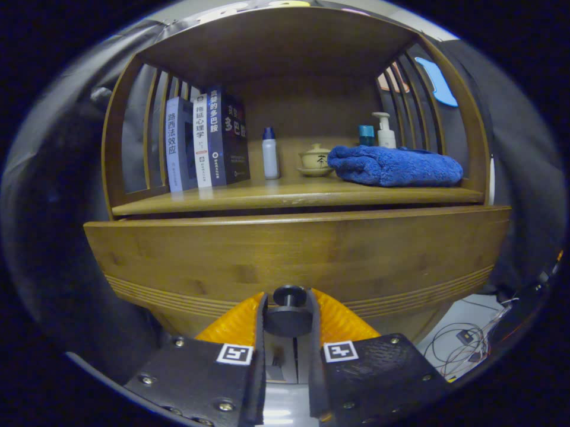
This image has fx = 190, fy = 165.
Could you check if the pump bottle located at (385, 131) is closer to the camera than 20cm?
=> No
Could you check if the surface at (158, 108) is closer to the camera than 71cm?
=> Yes
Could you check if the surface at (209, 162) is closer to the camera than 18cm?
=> No
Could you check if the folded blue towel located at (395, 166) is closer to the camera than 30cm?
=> Yes
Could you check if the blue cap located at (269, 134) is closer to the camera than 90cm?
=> Yes
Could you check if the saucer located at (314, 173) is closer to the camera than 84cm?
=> Yes
